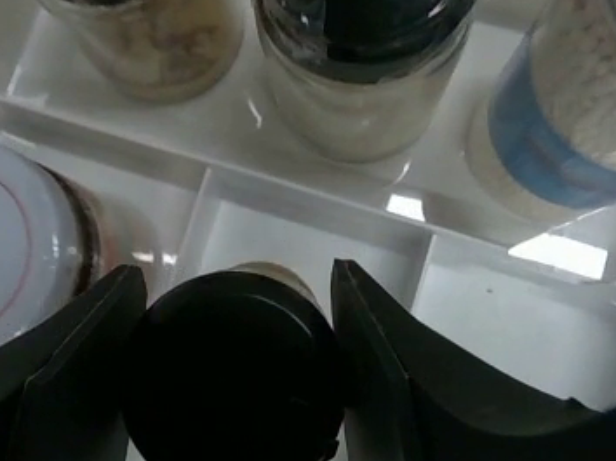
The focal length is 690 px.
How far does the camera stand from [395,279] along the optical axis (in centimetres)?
26.2

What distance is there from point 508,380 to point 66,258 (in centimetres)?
12.3

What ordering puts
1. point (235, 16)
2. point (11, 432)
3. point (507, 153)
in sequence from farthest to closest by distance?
point (235, 16) > point (507, 153) > point (11, 432)

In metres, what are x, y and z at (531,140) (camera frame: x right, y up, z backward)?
(0.063, 0.026, -0.196)

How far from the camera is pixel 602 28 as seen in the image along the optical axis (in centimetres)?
13.8

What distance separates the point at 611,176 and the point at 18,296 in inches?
6.12

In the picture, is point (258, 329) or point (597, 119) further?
point (597, 119)

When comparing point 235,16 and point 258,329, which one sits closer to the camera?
point 258,329

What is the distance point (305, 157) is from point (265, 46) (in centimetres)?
7.7

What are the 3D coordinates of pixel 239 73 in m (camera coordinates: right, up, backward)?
(-0.028, 0.064, -0.276)

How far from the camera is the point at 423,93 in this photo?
206 millimetres

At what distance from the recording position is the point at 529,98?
0.19 m

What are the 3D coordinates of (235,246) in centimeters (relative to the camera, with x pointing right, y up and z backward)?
(-2.8, -0.6, -26.5)

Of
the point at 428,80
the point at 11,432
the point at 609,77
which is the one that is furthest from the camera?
the point at 428,80

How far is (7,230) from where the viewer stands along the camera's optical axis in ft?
0.56

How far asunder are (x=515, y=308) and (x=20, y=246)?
17.5 centimetres

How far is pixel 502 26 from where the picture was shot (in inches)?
10.79

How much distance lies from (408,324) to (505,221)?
0.17 m

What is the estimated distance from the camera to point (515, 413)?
72mm

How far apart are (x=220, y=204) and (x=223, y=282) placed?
5.72 inches

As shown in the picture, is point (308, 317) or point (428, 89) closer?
point (308, 317)

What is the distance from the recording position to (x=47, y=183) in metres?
0.17

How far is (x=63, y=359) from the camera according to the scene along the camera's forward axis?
9.1cm
